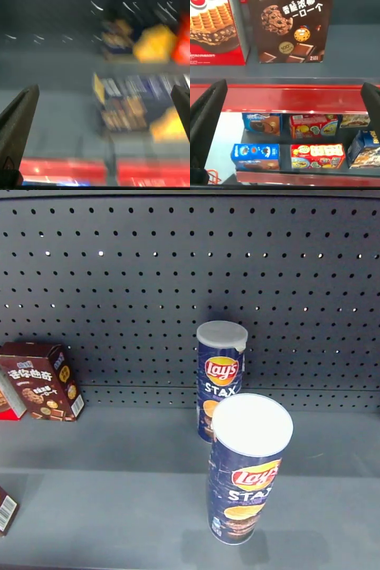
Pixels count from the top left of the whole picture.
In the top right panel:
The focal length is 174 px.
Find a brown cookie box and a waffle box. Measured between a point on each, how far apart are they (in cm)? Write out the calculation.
Brown cookie box: at (290, 31), depth ≈ 19.6 cm
Waffle box: at (201, 31), depth ≈ 19.1 cm
Offset in the image plane ≈ 9.9 cm
Depth offset = 19.6 - 19.1 = 0.5 cm
Straight-line distance = √(offset in the image plane² + depth offset²) = √(9.9² + 0.5²) = 9.9 cm
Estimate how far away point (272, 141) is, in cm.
54.5
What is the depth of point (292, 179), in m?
0.492
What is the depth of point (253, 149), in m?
0.456
